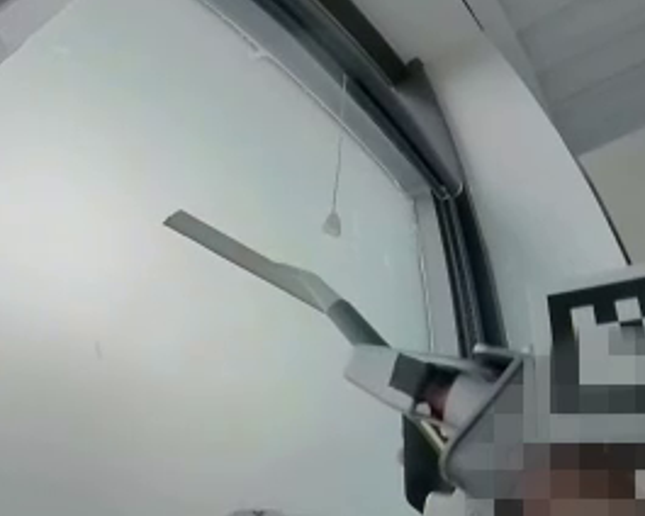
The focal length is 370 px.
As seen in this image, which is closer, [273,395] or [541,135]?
[273,395]

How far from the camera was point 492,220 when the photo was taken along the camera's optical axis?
0.812 meters

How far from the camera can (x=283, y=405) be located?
32.1 centimetres

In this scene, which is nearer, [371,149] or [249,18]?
[249,18]

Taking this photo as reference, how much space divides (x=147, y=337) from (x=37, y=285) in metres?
0.085

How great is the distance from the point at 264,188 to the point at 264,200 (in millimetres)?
19

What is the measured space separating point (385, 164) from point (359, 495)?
63.4 cm

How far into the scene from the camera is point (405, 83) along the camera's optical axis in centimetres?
127.3

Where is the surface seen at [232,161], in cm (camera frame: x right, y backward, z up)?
(-9.9, -41.3, 11.1)

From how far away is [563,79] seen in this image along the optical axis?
1.647 meters

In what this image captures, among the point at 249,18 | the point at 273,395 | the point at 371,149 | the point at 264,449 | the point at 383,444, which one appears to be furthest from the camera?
the point at 371,149

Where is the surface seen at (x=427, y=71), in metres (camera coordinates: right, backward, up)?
(0.377, -1.290, 0.663)

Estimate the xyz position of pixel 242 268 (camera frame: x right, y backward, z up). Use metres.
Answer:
(-0.077, -0.353, -0.009)

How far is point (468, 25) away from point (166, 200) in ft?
4.377

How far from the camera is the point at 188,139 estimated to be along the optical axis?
37.1cm

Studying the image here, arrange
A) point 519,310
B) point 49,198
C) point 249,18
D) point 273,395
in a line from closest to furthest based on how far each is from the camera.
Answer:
point 49,198, point 273,395, point 249,18, point 519,310

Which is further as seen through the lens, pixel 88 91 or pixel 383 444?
pixel 383 444

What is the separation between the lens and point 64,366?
0.187 m

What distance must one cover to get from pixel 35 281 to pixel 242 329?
177 millimetres

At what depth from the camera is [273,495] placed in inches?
10.52

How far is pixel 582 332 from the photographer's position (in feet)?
0.406

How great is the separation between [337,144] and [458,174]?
380mm

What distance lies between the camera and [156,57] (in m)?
0.390
